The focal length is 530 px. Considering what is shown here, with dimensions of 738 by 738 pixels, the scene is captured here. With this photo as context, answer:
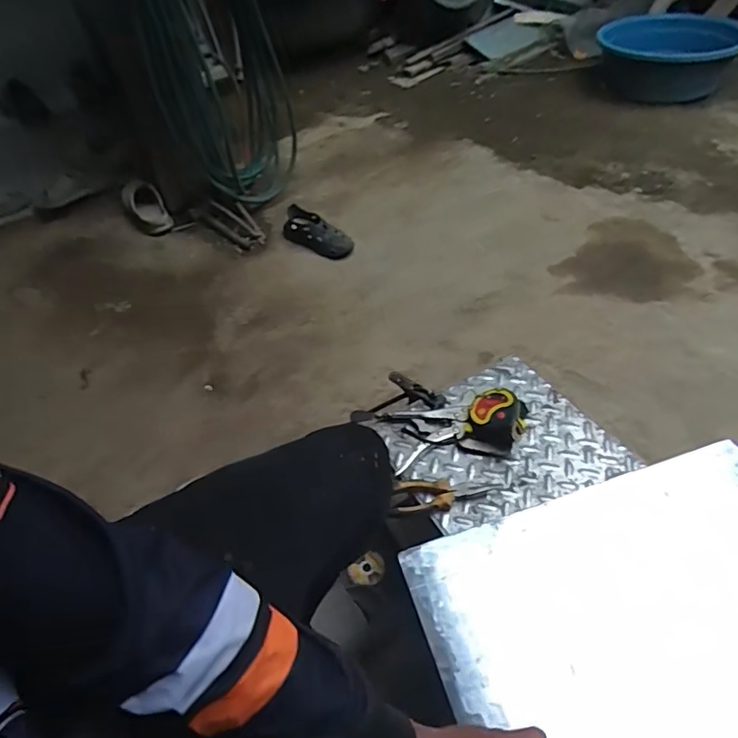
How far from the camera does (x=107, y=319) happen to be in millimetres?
1513

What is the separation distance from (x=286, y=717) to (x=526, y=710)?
0.299 m

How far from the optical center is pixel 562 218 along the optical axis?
67.62 inches

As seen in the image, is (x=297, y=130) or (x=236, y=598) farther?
(x=297, y=130)

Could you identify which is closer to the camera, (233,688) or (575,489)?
(233,688)

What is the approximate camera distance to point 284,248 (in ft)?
5.612

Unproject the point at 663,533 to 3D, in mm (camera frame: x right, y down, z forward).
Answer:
(373, 208, 665)

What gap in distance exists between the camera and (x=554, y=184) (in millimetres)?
1917

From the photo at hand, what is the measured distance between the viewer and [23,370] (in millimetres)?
1381

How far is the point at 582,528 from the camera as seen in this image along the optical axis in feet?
2.248

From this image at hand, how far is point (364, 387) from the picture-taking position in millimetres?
1297

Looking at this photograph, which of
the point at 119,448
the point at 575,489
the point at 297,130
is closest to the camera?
the point at 575,489

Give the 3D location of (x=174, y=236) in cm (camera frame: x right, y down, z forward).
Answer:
(-63.4, -43.4, 171.6)

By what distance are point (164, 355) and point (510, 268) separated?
102.9 cm

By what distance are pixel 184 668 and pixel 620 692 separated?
0.458 meters

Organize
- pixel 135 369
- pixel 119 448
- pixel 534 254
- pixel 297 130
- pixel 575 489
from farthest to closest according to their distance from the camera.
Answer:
pixel 297 130 → pixel 534 254 → pixel 135 369 → pixel 119 448 → pixel 575 489

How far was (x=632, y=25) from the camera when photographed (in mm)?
2289

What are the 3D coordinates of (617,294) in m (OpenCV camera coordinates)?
(0.694, -0.208, 1.468)

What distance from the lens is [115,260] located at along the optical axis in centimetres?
166.4

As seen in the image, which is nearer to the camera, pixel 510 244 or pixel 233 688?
pixel 233 688

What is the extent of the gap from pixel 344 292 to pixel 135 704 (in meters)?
1.257

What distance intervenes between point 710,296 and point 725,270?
143 millimetres

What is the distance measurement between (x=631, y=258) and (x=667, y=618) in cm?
122.4
